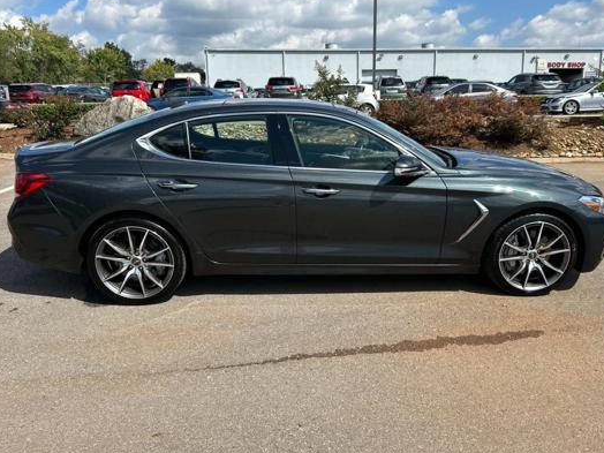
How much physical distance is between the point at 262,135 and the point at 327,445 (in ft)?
7.90

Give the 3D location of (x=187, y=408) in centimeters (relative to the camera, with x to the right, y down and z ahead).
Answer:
(-63, 100, 291)

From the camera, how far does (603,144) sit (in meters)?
11.8

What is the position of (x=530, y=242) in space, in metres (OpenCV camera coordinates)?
(1.86, 0.13, 4.17)

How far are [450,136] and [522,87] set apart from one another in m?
22.0

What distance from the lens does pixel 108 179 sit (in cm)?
403

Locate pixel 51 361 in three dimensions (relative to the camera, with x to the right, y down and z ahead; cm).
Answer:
(-160, 86, 342)

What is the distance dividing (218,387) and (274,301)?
1.22 meters

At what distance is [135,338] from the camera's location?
369cm

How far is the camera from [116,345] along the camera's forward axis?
360 cm

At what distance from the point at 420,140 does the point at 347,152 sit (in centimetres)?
678

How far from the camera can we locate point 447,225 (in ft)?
13.3

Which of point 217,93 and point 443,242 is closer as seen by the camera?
point 443,242

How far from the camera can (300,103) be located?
14.1 feet

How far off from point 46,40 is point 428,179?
246 ft

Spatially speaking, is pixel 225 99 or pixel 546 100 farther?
pixel 546 100

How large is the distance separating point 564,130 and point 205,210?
1127cm

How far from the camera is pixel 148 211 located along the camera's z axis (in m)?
4.01

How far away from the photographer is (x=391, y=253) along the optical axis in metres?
4.11

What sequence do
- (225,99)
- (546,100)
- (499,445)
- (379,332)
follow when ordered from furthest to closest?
1. (546,100)
2. (225,99)
3. (379,332)
4. (499,445)

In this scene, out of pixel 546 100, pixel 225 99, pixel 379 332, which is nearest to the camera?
pixel 379 332

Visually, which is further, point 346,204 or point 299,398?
point 346,204

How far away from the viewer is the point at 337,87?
1330 centimetres
